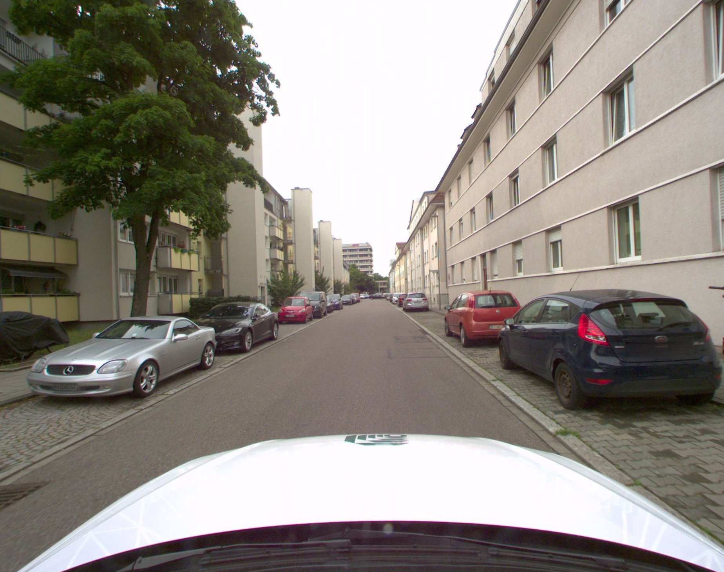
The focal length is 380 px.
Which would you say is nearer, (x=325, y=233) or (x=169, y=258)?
(x=169, y=258)

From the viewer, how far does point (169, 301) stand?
22641 millimetres

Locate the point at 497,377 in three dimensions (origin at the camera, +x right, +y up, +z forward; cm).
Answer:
(233, -155, 642)

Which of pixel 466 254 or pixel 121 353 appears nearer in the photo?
pixel 121 353

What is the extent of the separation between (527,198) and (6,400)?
52.3 ft

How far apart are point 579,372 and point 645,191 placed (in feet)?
20.8

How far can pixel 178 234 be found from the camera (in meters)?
26.3

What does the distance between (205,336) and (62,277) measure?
14226mm

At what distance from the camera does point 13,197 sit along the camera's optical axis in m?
16.7

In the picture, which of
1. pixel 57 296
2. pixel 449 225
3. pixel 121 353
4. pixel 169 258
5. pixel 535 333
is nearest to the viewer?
pixel 535 333

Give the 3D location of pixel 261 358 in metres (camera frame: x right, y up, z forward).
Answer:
(-2.66, -1.89, 10.11)

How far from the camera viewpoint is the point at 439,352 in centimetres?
957

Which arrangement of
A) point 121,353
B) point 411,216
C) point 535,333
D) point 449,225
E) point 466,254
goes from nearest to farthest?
point 535,333, point 121,353, point 466,254, point 449,225, point 411,216

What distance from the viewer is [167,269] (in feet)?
78.3

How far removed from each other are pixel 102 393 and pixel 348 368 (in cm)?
423

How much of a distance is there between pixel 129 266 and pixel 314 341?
13.1 metres

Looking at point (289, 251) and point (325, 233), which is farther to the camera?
point (325, 233)

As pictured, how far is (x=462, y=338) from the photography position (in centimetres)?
1004

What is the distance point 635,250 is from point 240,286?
25.1 meters

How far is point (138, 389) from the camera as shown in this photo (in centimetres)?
639

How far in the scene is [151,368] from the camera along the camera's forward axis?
6.78 metres

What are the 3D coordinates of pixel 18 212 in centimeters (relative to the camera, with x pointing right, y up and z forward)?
(-1645, 344, 1864)

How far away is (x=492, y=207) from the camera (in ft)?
67.1
